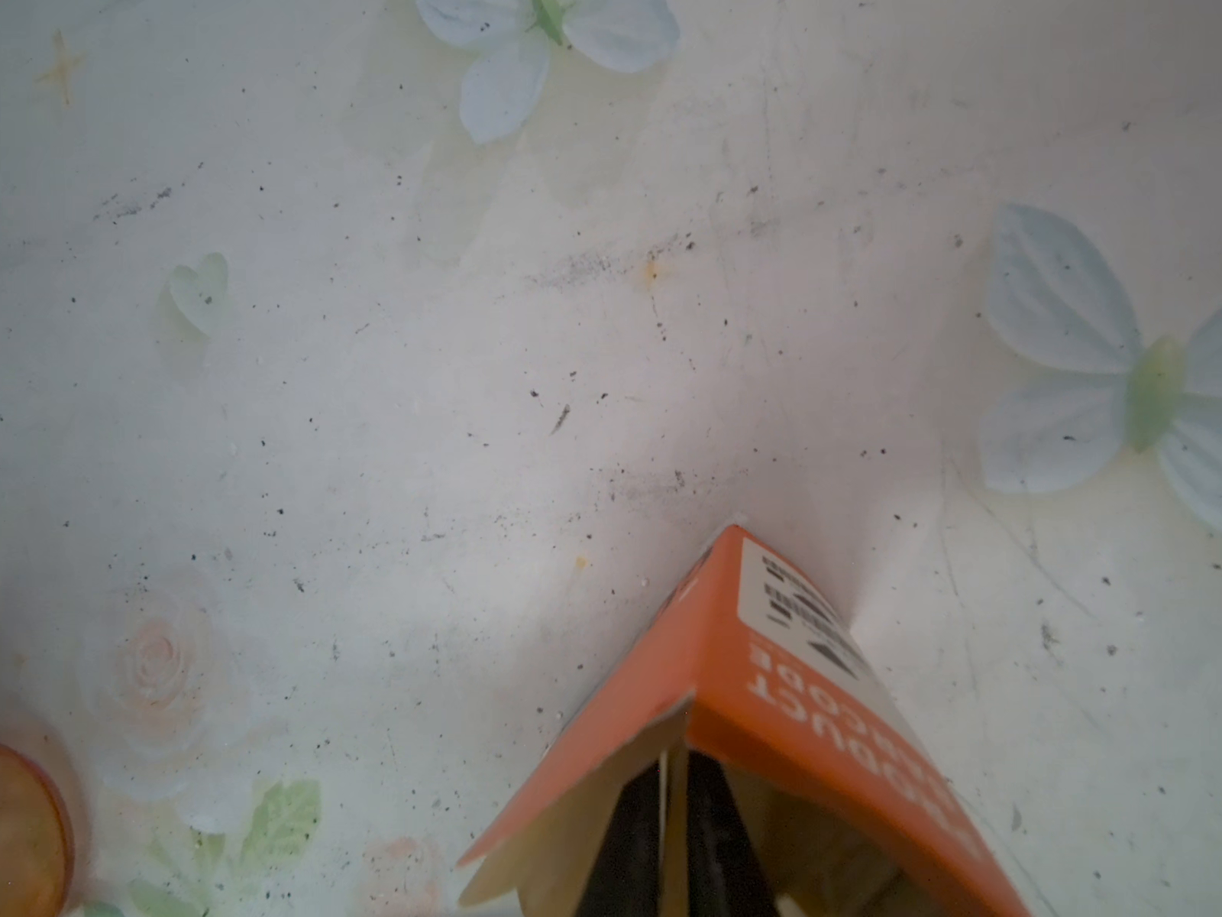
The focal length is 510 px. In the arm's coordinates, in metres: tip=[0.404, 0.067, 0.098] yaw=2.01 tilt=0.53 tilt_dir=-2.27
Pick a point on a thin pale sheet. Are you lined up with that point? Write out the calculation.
Thin pale sheet: at (664, 811)
Where the gripper would land: (726, 640)
Gap right in the image ≈ 0.004 m
Gap up in the image ≈ 0.006 m (as if seen from straight overhead; perspective puts the point's pixel below the landing spot)
Image right, in the arm's axes = (cos(yaw), sin(yaw)) = (cos(2.01), sin(2.01)) = (-0.425, 0.905)
Image up, in the arm's axes = (-sin(yaw), cos(yaw)) = (-0.905, -0.425)
Move = gap right · image right + gap up · image up = 0.004 · (-0.425, 0.905) + 0.006 · (-0.905, -0.425) = (-0.007, 0.001) m
Goal = tip + move = (0.404, 0.067) + (-0.007, 0.001) = (0.397, 0.068) m
Distance to move = √((-0.007)² + 0.001²) = 0.007 m
Lined up (within 0.02 m)? 0.007 < 0.02, so yes
